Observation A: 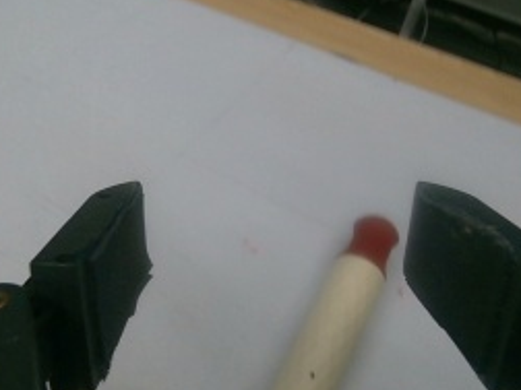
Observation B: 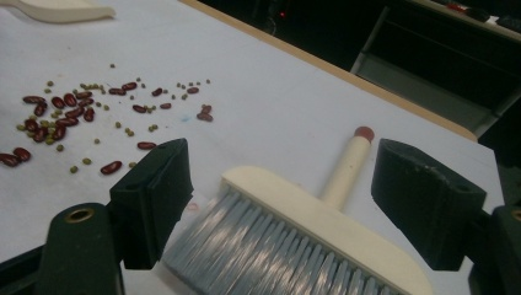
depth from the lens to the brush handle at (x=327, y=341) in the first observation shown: Approximately 6.8 in.
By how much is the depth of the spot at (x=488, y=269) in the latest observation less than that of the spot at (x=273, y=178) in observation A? 7.4 in.
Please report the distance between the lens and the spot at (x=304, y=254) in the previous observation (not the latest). Approximately 8.6 in.
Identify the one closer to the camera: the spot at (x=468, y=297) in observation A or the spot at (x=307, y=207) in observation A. The spot at (x=468, y=297) in observation A.
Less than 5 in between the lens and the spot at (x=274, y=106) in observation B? Nope.
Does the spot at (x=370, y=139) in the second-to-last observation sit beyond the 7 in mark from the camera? Yep.
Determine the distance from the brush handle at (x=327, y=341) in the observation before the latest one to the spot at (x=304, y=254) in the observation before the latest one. Approximately 2.1 in.
